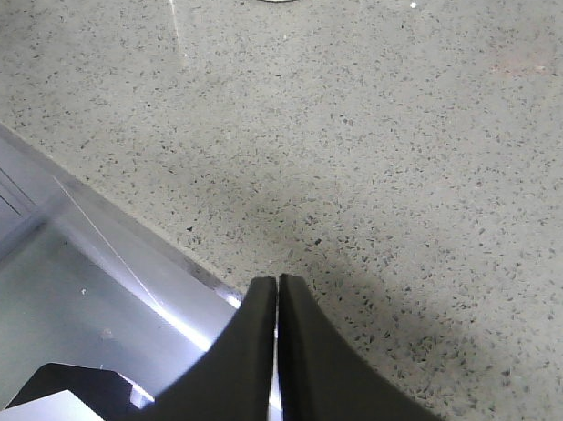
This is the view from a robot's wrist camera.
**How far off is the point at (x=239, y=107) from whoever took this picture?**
26.8 cm

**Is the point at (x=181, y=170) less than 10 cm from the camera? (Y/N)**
N

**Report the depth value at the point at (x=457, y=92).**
27.3 cm

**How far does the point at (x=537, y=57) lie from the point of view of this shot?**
28.7 cm

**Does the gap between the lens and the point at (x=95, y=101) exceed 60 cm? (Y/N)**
N

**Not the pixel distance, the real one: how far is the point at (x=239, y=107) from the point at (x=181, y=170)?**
5.5 cm

